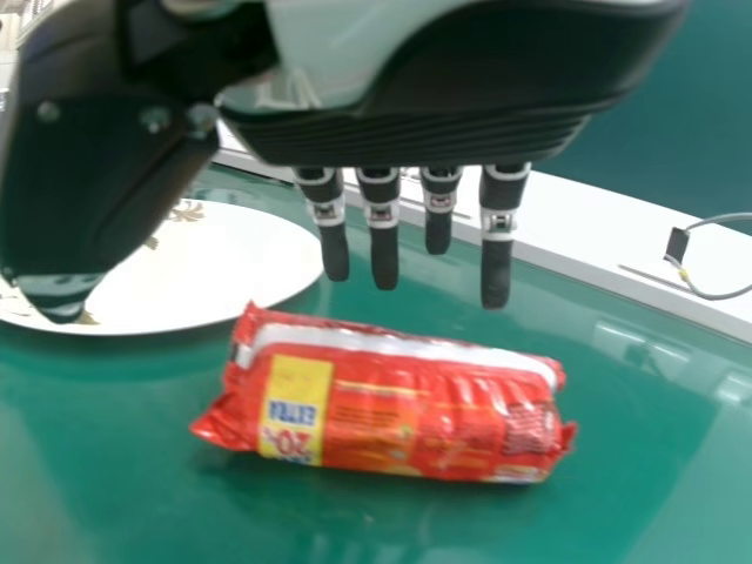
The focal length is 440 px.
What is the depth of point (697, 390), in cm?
26.6
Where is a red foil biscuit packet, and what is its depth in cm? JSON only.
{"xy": [324, 393], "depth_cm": 15.1}
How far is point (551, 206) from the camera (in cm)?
49.2
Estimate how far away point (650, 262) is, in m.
0.414
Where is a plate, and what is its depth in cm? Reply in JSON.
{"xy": [215, 257], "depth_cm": 35.2}
